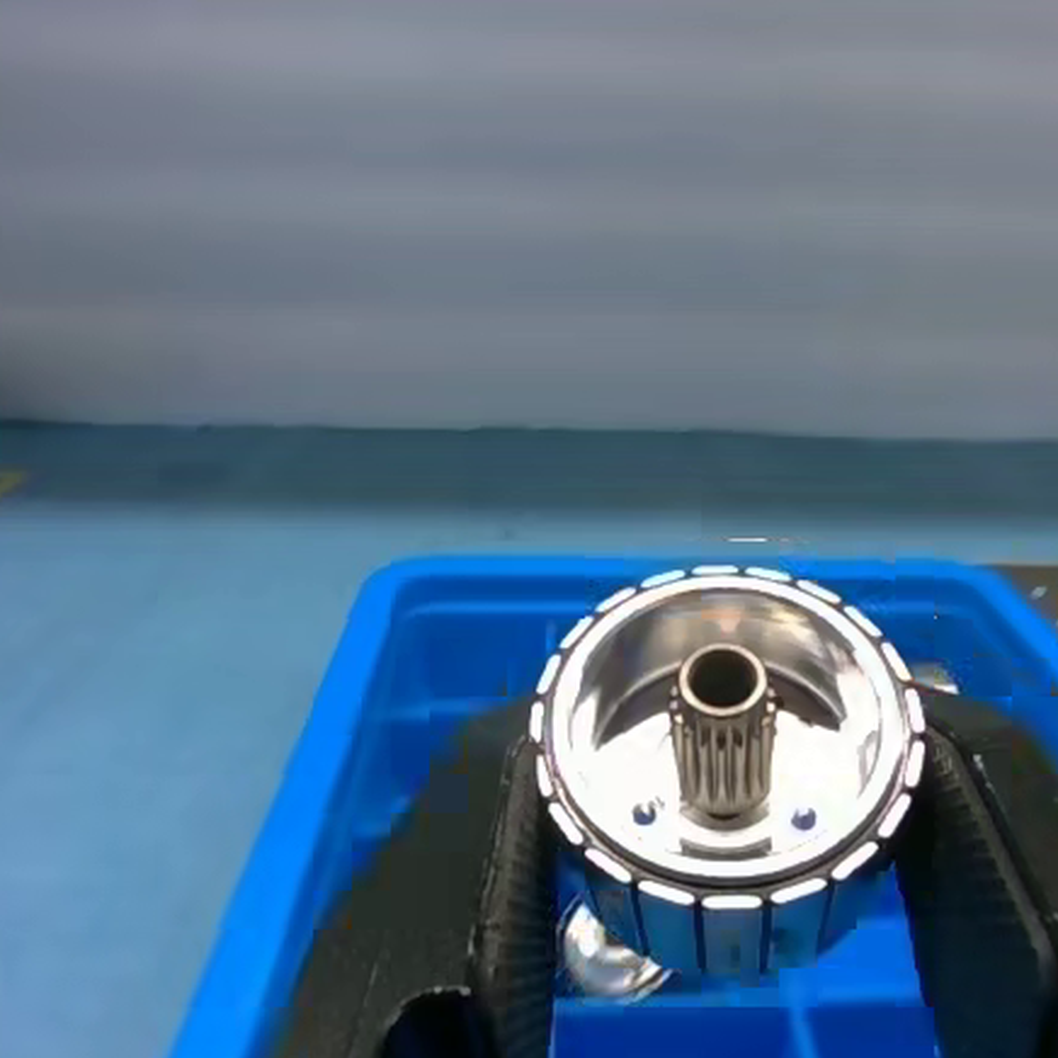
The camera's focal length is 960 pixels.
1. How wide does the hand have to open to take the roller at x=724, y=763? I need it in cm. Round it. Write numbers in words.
Three centimetres.
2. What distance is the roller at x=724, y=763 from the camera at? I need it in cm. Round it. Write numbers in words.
Eight centimetres.
